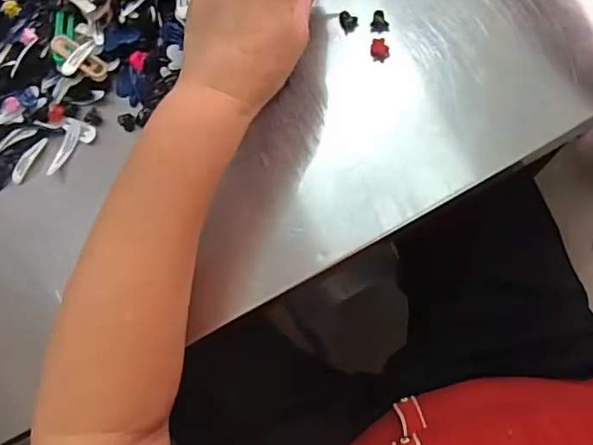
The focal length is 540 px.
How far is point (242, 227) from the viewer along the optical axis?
37.1 centimetres

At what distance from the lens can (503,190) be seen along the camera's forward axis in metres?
0.49

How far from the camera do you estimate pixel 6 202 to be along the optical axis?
16.35 inches

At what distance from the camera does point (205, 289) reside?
0.37m

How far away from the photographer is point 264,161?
379mm

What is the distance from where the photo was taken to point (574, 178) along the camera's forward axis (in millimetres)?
1138

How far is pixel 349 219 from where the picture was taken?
1.174 ft
